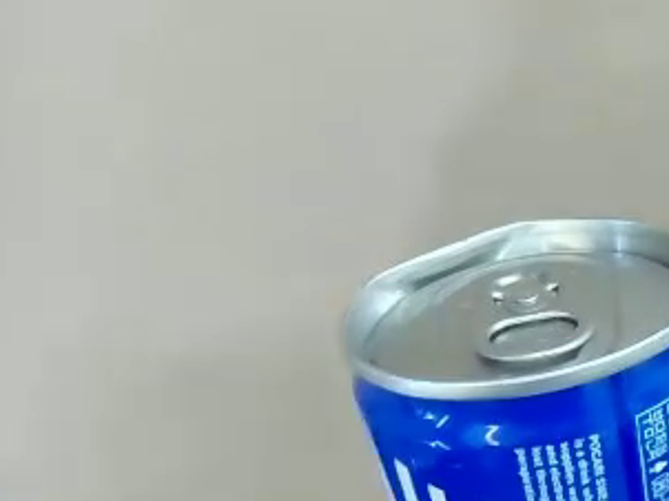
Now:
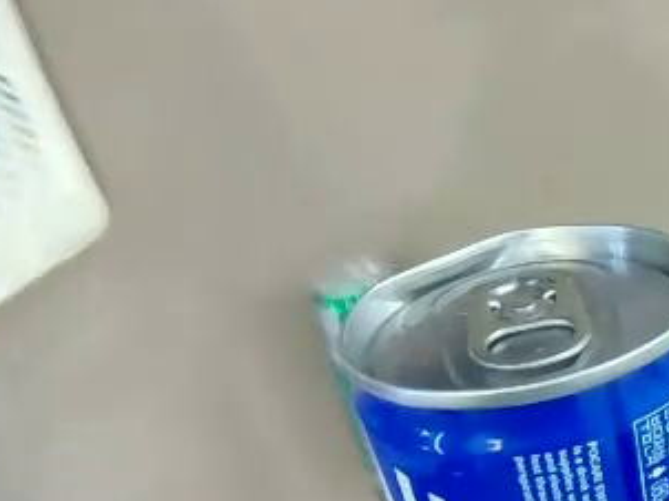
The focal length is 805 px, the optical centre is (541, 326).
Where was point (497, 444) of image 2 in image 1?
moved
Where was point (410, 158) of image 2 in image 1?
[54, 413]
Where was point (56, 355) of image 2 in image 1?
out of view
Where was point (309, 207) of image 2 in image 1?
out of view
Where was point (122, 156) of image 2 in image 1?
out of view
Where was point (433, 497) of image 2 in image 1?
on the gripper
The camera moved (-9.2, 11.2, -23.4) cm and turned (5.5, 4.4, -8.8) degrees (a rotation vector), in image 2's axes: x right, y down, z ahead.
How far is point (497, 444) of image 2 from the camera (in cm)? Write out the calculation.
Same point in image 1: it moved, so can't triangulate
Depth by eye ≈ 9.5 cm
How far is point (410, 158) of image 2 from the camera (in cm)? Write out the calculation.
Same point in image 1: (54, 413)
Lens distortion: too large to triangulate
Depth by eye ≈ 42.7 cm
